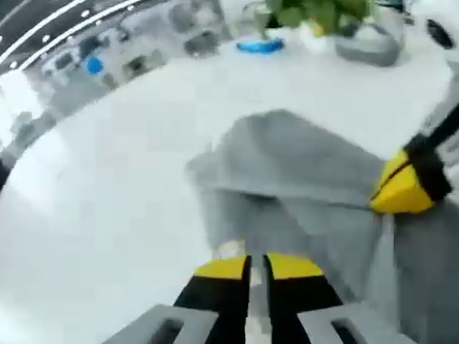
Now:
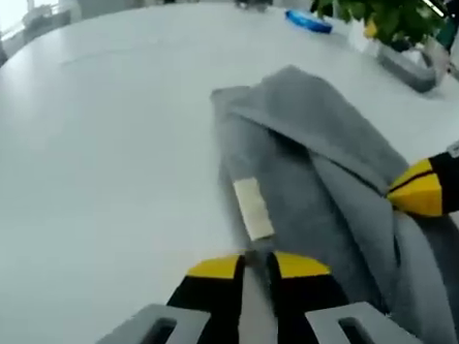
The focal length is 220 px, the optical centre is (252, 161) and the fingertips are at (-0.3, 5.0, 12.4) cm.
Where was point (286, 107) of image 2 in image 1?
[245, 164]
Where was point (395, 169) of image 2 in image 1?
[372, 175]
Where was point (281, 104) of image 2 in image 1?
[239, 162]
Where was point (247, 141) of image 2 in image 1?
[221, 207]
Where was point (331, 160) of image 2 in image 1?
[301, 198]
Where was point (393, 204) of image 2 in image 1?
[377, 211]
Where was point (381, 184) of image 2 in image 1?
[359, 198]
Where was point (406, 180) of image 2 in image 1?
[384, 182]
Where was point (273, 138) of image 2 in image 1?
[245, 197]
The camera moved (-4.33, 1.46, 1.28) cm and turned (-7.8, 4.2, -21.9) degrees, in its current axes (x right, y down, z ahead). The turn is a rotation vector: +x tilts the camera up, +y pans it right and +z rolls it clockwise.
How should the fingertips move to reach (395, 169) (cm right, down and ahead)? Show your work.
Match in image 1: (372, 175)
Lens distortion: too large to triangulate
Depth: about 17.7 cm
Right of the camera: about 13.5 cm
Down from the camera: about 0.8 cm
Offset = (right, down, depth) - fingertips = (13.5, 0.8, 17.7) - (-0.3, 5.0, 12.4) = (13.8, -4.2, 5.3) cm
Is that point where the fingertips would close? no
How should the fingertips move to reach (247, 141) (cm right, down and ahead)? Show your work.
Match in image 1: (221, 207)
Lens distortion: small
Without the rotation = (221, 207) rotated by (7.8, -4.2, 21.9) degrees = (196, 160)
Parallax in x = 196 - 247 = -51 px
Pixels from centre = 196 - 252 = -56 px
Depth = (focal length * move right - pixels from centre * move ahead) / parallax = (220 * (-4.33) - (-56) * 1.28) / (-51) = (-952.6 - (-71.68)) / (-51) = -880.92 / (-51) = 17.3 cm
Right of the camera = (x - centre x) * depth / focal length = (247 - 252) * 17.3 / 220 = -0.4 cm
Down from the camera = (y - centre y) * depth / focal length = (141 - 161) * 17.3 / 220 = -1.6 cm
Offset = (right, down, depth) - fingertips = (-0.4, -1.6, 17.3) - (-0.3, 5.0, 12.4) = (-0.1, -6.6, 4.9) cm
Is that point where the fingertips would close? no
